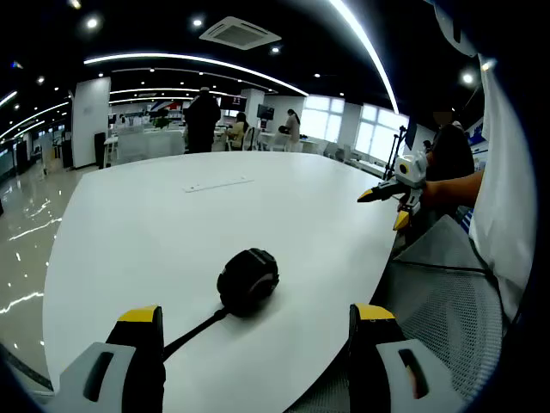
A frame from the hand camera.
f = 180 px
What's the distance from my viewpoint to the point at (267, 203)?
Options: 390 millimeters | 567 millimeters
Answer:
567 millimeters
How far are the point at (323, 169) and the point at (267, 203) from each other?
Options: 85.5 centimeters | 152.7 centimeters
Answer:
85.5 centimeters
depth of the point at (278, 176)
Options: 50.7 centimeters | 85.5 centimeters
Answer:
85.5 centimeters
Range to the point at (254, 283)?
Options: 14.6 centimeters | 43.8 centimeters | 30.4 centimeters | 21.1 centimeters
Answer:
21.1 centimeters
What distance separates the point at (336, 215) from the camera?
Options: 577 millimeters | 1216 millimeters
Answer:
577 millimeters
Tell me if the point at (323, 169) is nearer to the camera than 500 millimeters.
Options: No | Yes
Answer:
No
